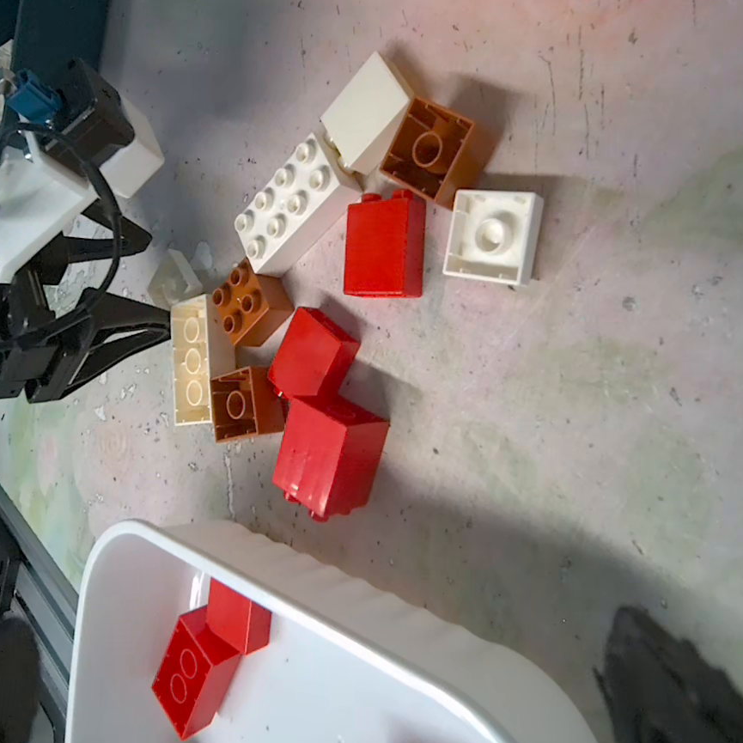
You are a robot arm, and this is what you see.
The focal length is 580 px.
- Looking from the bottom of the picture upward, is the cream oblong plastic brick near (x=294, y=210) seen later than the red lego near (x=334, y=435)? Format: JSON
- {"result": "yes"}
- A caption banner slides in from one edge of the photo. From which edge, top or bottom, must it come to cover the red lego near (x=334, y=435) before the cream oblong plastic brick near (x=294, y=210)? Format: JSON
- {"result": "bottom"}
